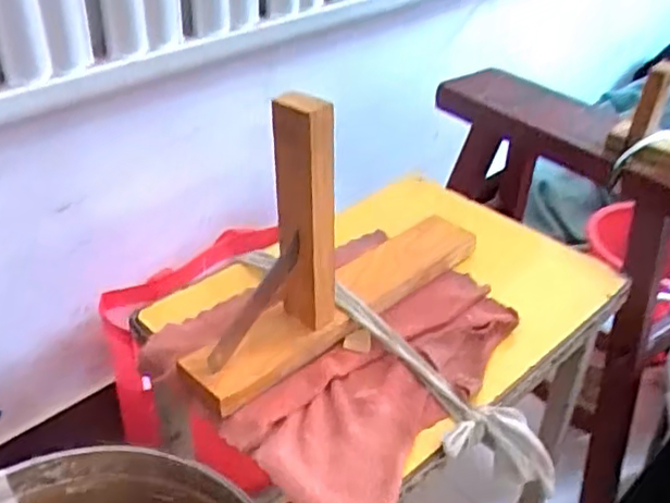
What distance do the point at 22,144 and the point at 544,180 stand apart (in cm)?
94.8

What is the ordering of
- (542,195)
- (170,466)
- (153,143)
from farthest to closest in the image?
(542,195) → (153,143) → (170,466)

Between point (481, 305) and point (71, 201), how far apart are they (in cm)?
41.0

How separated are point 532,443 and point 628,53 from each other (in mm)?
1303

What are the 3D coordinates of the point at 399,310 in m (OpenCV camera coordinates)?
(0.050, 0.046, 0.540)

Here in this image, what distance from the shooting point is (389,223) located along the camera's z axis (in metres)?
0.657

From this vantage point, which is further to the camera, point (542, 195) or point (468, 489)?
point (542, 195)

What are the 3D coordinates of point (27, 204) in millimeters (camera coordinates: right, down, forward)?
(-294, -45, 670)

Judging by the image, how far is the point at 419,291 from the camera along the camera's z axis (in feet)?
1.795

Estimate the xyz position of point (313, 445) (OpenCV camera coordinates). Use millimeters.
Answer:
(-13, 115, 415)

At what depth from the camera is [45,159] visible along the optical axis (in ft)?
2.111

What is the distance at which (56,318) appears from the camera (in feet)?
2.570

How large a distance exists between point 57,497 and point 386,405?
30.5 centimetres

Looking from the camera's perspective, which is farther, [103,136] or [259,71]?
[259,71]

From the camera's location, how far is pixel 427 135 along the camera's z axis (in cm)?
125.5

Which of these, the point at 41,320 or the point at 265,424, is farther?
the point at 41,320

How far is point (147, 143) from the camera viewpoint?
0.717m

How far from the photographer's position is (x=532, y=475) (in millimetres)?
489

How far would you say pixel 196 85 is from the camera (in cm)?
71.8

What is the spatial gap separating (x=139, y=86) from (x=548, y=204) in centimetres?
91.2

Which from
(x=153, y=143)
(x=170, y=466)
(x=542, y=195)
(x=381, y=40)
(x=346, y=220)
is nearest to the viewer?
(x=170, y=466)

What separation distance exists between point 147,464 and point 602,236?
0.878 metres

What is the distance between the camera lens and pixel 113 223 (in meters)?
0.738
